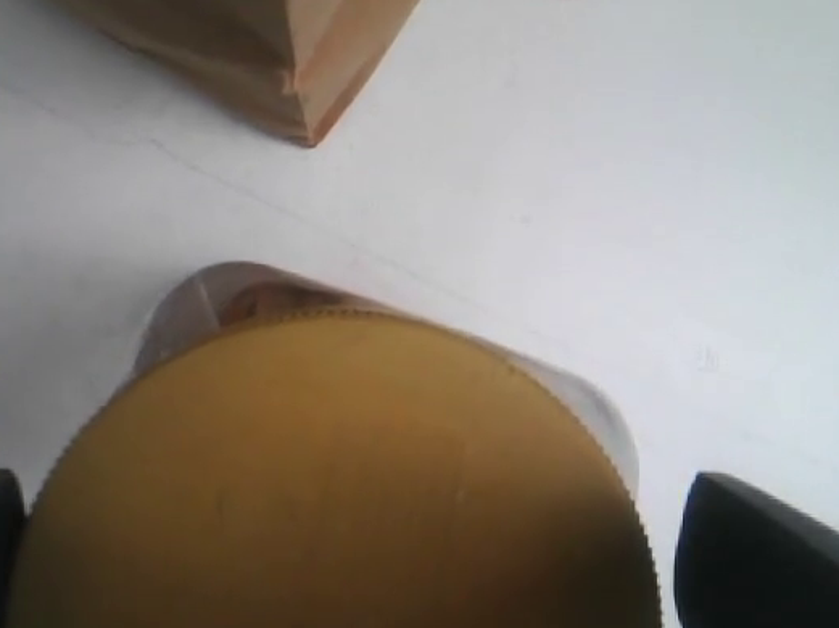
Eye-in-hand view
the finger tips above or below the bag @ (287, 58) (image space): below
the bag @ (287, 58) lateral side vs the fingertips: left
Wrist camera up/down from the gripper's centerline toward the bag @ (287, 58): up
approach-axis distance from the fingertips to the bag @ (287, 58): 8cm
